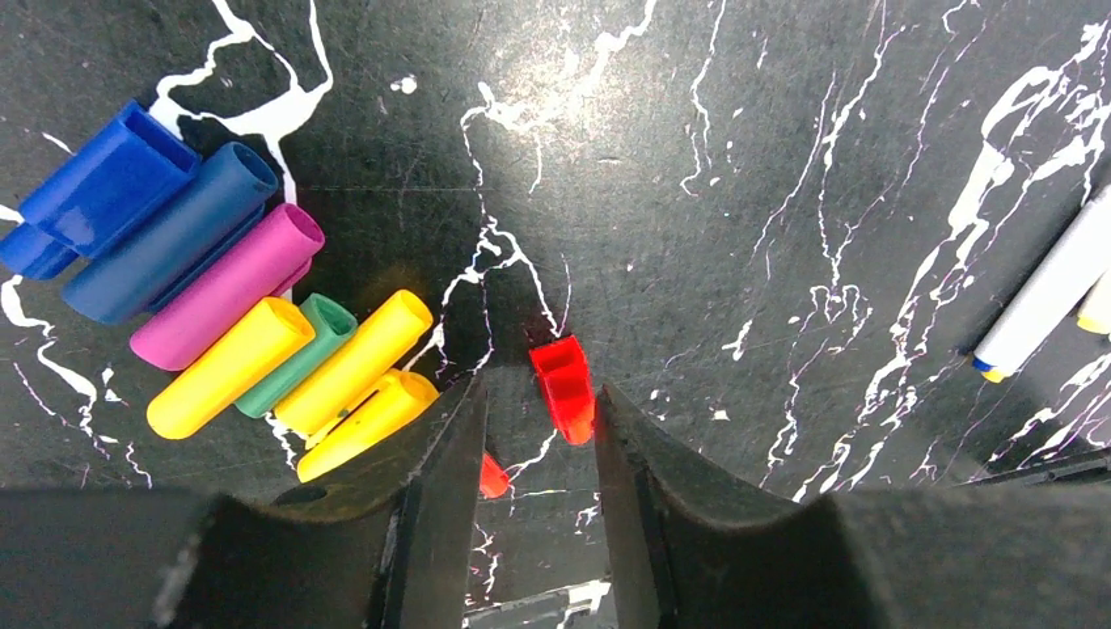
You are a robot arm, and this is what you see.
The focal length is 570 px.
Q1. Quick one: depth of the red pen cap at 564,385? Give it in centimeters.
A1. The red pen cap at 564,385 sits about 15 centimeters away.

